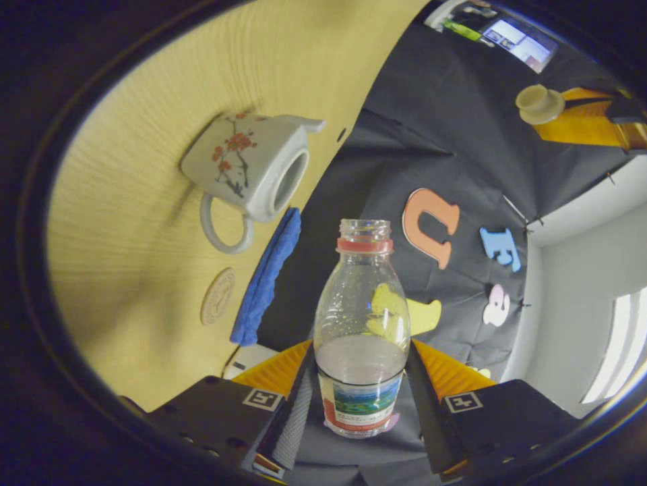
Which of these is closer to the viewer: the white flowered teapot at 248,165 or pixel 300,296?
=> The white flowered teapot at 248,165.
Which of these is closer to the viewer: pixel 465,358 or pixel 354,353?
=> Pixel 354,353.
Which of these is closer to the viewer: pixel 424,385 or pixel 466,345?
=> Pixel 424,385.
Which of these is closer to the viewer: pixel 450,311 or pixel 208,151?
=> Pixel 208,151.
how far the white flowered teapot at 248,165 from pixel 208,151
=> Approx. 2.4cm.
